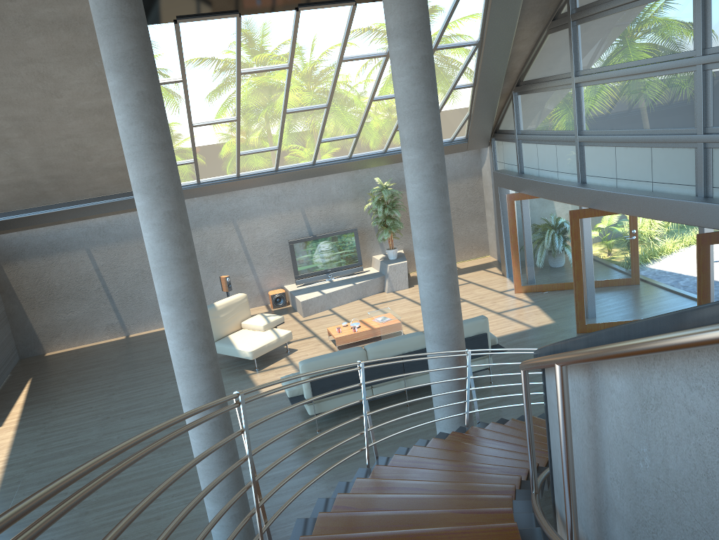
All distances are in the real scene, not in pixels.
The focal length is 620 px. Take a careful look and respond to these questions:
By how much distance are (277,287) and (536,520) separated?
11.5 meters

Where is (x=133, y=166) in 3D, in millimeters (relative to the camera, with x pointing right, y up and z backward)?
(-1763, 801, -4847)

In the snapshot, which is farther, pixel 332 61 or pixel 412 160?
pixel 332 61

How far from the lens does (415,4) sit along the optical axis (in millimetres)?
5176

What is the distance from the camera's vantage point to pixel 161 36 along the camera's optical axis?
779cm

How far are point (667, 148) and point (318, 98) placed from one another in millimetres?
5271

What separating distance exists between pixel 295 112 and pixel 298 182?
11.4ft

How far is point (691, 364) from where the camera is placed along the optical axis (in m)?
1.42

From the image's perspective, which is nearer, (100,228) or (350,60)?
(350,60)

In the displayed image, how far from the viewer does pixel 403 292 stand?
13.5 m

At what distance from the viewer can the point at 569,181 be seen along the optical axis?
1016 centimetres

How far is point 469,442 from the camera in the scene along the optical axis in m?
5.26

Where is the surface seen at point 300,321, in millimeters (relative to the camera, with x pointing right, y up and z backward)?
(-1179, -1038, -12519)

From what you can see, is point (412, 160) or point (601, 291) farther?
point (601, 291)

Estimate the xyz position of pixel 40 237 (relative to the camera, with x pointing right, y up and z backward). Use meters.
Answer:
(-6.39, 0.65, -12.47)

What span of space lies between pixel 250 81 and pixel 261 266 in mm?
5405

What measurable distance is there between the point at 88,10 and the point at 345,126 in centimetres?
517

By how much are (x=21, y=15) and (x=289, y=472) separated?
19.4 ft

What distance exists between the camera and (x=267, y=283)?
1398 cm

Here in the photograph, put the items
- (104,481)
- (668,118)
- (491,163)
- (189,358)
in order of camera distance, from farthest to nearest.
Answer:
(491,163)
(668,118)
(189,358)
(104,481)

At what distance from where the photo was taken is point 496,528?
2.68 metres

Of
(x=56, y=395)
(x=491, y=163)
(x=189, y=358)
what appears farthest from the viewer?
(x=491, y=163)

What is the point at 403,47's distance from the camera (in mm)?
5261
